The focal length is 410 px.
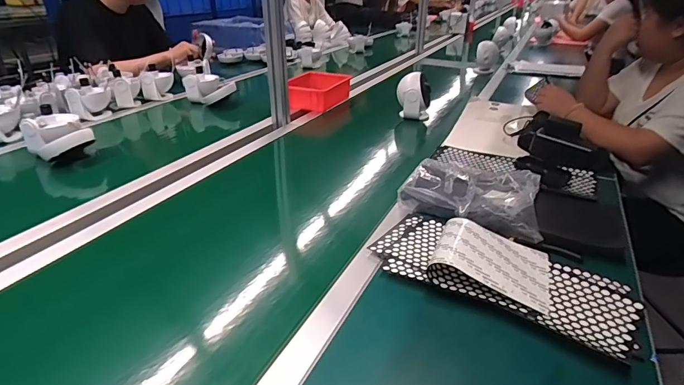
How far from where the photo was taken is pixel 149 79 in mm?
1345

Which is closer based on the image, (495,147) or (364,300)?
(364,300)

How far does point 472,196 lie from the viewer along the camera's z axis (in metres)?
0.68

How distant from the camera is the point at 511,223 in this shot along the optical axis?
0.65 metres

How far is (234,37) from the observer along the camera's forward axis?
2.38 meters

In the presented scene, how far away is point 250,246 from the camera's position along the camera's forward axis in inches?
51.80

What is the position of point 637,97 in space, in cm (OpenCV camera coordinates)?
(88.1, -28.3, 122.2)

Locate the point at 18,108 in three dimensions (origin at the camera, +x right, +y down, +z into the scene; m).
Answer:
(-0.837, -0.217, 1.062)

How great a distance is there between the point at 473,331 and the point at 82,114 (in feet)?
3.94

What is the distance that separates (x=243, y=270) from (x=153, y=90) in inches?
26.23

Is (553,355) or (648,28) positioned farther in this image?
(648,28)

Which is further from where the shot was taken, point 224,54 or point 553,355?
point 224,54

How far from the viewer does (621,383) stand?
0.43 m

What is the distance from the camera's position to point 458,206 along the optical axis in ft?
2.24

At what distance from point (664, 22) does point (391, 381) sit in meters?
1.20

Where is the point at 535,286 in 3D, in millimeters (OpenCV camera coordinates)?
(259, 125, 548)

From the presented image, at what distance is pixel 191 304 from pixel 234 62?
1.27 meters

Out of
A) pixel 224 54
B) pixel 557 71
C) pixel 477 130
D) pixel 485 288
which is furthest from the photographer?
pixel 224 54

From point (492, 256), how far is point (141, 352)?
1.00 metres

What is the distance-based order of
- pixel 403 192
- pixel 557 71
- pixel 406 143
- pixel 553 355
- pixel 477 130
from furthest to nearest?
pixel 557 71 > pixel 406 143 > pixel 477 130 > pixel 403 192 > pixel 553 355

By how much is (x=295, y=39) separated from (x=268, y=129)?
5.156 feet

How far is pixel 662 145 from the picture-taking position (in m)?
1.03

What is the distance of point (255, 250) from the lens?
1.33 metres
